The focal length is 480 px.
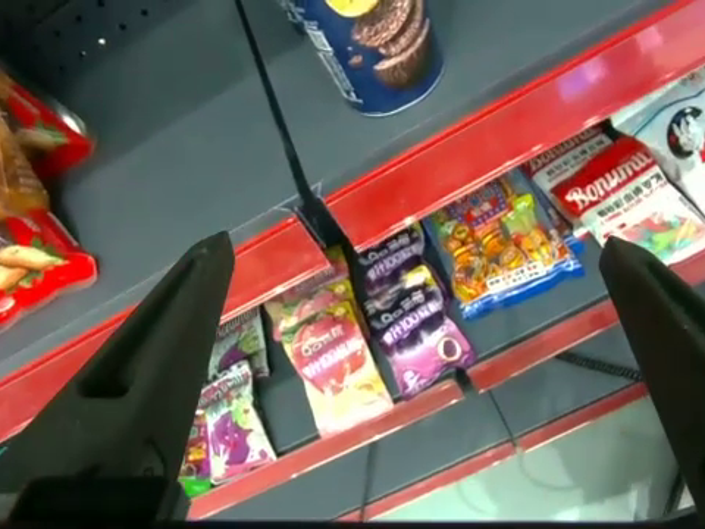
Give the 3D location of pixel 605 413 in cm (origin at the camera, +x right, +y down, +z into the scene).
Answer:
(49.3, 29.0, 89.7)

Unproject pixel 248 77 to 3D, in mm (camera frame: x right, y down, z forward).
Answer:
(-76, -139, 364)

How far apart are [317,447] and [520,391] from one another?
480mm

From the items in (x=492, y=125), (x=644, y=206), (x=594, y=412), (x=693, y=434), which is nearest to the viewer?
(x=693, y=434)

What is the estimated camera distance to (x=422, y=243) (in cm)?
69.2

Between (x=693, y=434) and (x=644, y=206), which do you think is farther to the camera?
(x=644, y=206)

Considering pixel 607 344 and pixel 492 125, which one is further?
pixel 607 344

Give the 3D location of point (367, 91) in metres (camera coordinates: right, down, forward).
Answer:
(0.009, -0.097, 0.273)

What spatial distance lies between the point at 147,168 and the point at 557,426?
865 mm

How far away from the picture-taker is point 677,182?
586 millimetres

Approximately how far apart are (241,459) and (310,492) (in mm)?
391

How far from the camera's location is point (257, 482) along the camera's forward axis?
69.0cm

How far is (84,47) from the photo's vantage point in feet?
1.544

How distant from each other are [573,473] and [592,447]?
6.6 centimetres

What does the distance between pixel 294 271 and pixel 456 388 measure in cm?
39.8

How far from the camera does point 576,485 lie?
0.928 m

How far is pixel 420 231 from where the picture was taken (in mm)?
702

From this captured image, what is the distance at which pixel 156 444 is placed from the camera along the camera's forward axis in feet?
0.283

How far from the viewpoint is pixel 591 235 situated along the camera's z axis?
0.612 metres

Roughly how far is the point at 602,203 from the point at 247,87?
464mm

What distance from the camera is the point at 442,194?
28.0 cm

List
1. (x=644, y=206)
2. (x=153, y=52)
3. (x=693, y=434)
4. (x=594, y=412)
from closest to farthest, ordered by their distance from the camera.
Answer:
(x=693, y=434)
(x=153, y=52)
(x=644, y=206)
(x=594, y=412)
